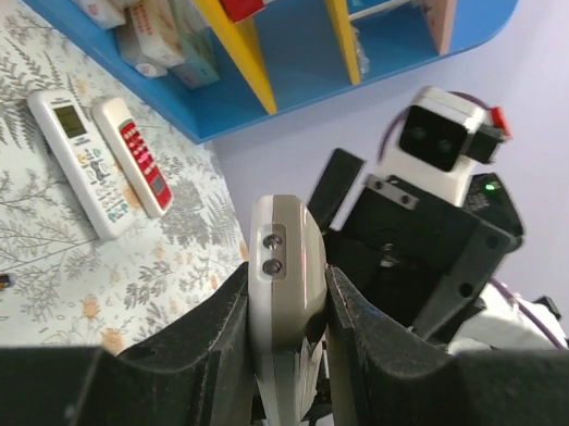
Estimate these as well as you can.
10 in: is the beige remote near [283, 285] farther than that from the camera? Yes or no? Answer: no
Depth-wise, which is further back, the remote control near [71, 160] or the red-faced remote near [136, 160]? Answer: the red-faced remote
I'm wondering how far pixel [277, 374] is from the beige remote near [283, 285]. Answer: about 1.2 in
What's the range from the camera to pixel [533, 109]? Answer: about 28.7 in
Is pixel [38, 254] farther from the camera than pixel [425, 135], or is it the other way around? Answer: pixel [38, 254]
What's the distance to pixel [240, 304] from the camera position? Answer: about 4.2 in
